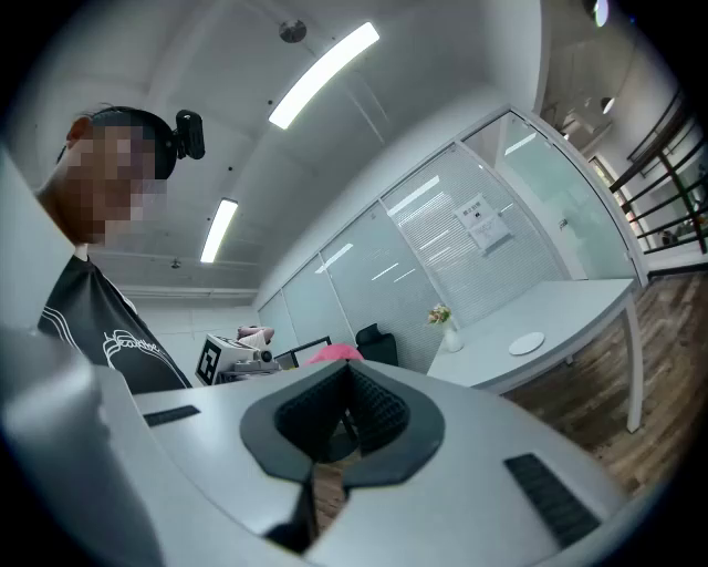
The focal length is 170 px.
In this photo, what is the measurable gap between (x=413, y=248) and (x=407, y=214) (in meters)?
0.396

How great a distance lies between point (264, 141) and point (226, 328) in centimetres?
352.0

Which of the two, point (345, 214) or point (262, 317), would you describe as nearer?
point (345, 214)

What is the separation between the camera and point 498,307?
1.196 metres

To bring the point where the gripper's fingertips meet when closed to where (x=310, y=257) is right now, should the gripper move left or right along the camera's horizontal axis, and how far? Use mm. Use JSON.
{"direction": "left", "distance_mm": 656}

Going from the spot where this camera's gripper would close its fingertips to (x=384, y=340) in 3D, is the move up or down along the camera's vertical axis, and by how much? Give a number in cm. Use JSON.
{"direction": "down", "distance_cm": 58.4}

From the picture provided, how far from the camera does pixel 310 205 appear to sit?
260.9cm

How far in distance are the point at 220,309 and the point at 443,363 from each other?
4.137 meters

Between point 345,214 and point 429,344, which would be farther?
point 345,214

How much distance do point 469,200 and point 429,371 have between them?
1.555 m

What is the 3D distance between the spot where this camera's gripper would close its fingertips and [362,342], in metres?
1.835

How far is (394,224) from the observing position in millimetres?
1805

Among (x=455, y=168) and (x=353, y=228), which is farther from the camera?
(x=353, y=228)

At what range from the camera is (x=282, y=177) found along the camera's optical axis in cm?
239.1

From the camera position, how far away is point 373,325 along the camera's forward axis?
1780mm

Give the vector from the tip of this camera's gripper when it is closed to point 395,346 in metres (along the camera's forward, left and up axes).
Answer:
(1.469, -0.429, -0.613)

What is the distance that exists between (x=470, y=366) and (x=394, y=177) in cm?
200.4

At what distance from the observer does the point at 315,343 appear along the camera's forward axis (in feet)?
5.304

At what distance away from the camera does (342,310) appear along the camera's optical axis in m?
2.161

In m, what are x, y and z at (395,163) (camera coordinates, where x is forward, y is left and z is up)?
(1.793, -0.523, 1.439)

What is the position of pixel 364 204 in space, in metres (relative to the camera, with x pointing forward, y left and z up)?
(2.026, -0.144, 0.962)

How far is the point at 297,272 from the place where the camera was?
2727 mm

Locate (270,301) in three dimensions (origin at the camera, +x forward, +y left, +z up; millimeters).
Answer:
(3216, 1704, -459)

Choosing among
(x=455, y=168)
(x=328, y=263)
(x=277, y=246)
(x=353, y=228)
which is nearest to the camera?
(x=455, y=168)

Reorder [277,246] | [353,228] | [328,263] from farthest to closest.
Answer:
[277,246] → [328,263] → [353,228]

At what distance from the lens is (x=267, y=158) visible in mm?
2016

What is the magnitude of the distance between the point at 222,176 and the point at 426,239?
2.989m
